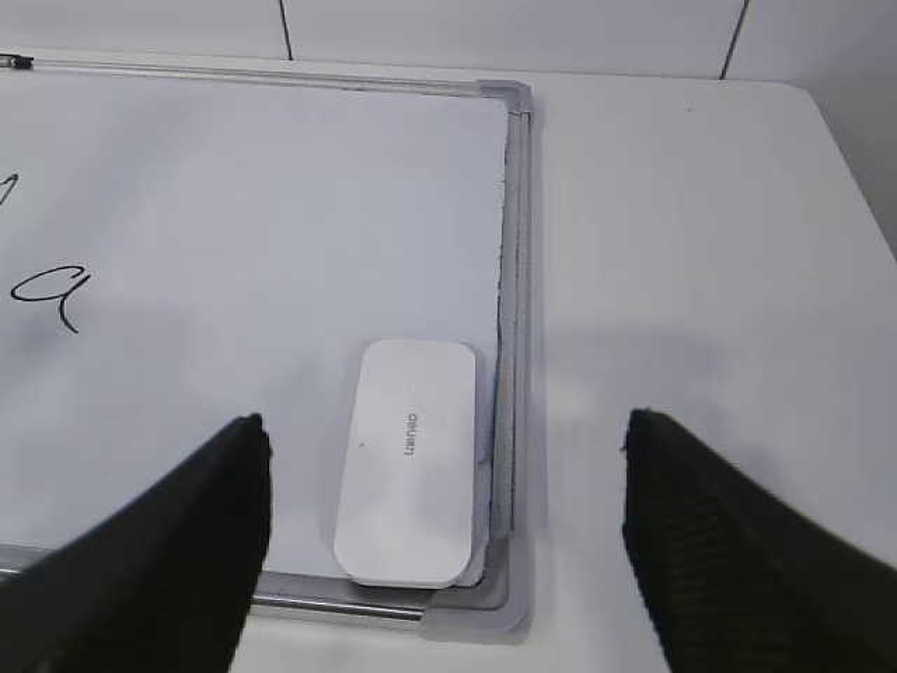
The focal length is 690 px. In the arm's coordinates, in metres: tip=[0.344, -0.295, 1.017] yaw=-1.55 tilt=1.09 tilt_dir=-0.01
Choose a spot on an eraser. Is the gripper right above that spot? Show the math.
Eraser: pixel (409, 460)
Where the gripper would land: below the picture
Offset right in the picture ≈ -0.001 m
Offset up in the picture ≈ 0.101 m
Picture right, in the arm's axes = (cos(yaw), sin(yaw)) = (cos(-1.55), sin(-1.55)) = (0.021, -1.000)
Picture up, in the arm's axes = (-sin(yaw), cos(yaw)) = (1.000, 0.021)
Move = offset right × picture right + offset up × picture up = -0.001 × (0.021, -1.000) + 0.101 × (1.000, 0.021) = (0.101, 0.003) m
Target = tip + move = (0.344, -0.295) + (0.101, 0.003) = (0.445, -0.292) m
Length of the move = √(0.101² + 0.003²) = 0.101 m
Lined up (within 0.02 m)? 0.101 ≥ 0.02, so no
